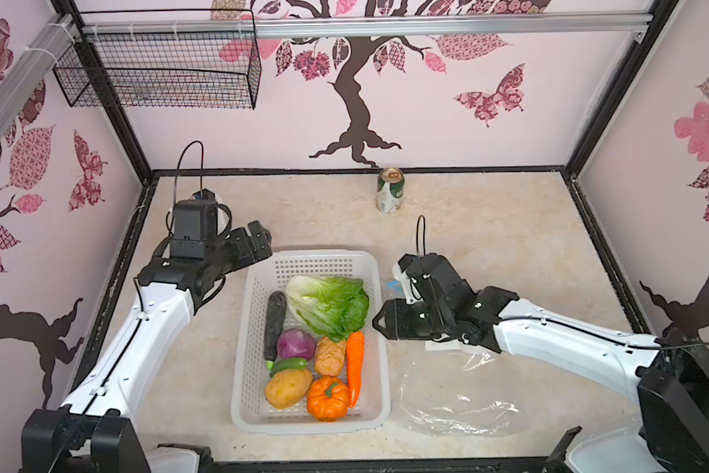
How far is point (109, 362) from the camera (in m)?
0.47
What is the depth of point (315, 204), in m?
1.17
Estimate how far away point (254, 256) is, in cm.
75.8
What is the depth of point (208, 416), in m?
0.85
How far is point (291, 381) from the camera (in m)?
0.82
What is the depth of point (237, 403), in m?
0.76
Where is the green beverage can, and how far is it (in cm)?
(389, 189), 106.8 cm
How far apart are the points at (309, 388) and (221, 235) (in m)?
0.33
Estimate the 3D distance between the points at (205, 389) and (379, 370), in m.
0.35
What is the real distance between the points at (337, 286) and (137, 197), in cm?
69.6
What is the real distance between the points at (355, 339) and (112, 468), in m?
0.54
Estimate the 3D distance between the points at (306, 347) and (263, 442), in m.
0.18
